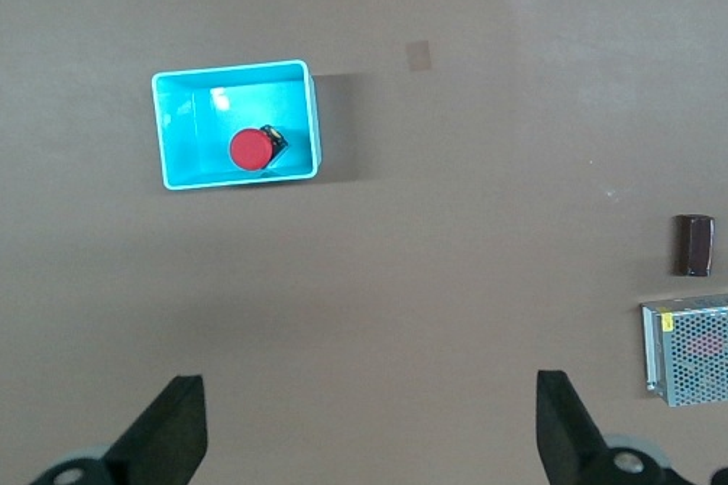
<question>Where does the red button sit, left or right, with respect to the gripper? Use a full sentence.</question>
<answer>To grasp the red button, the jaws have to slide left.</answer>
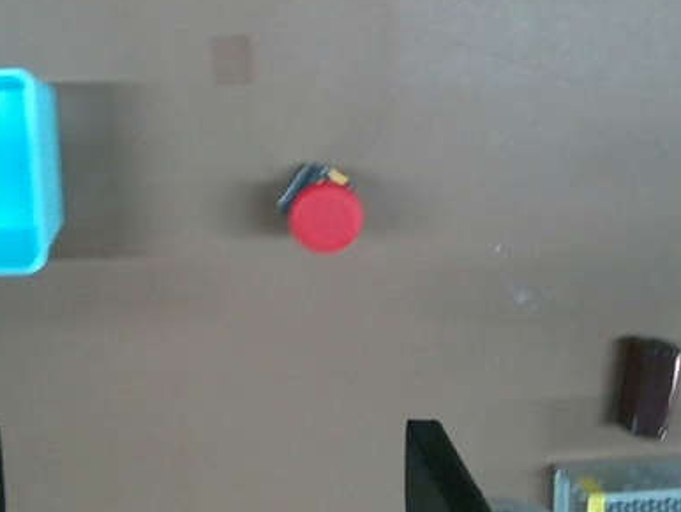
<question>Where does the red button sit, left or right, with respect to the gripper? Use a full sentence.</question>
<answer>To grasp the red button, the jaws have to slide right.</answer>
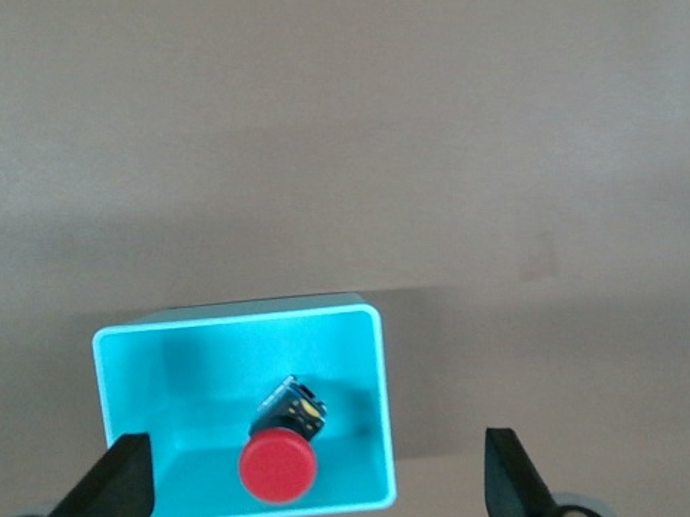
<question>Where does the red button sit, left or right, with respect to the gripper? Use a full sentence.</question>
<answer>To grasp the red button, the jaws have to slide left.</answer>
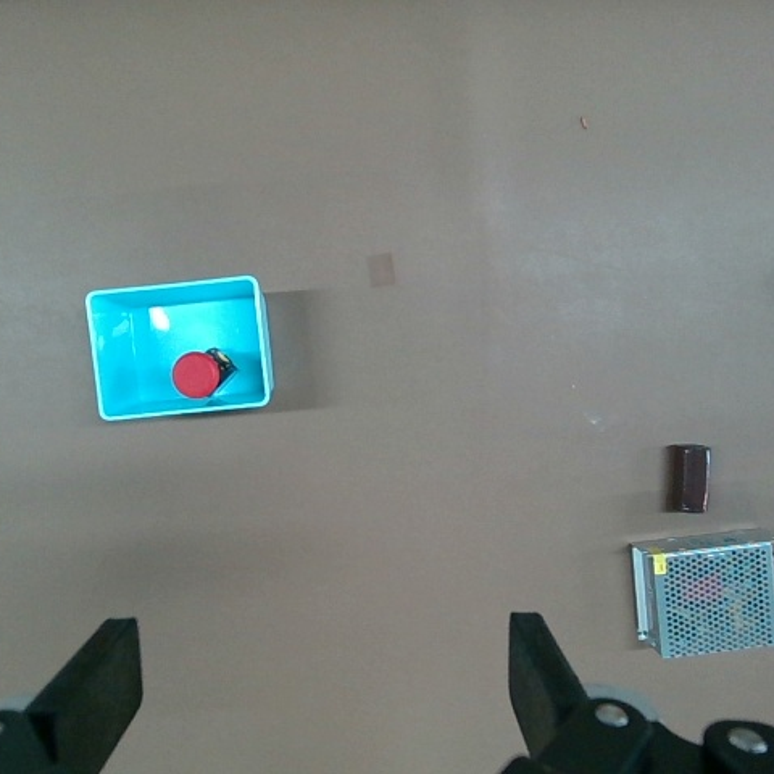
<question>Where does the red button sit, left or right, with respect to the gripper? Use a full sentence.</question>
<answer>To grasp the red button, the jaws have to slide left.</answer>
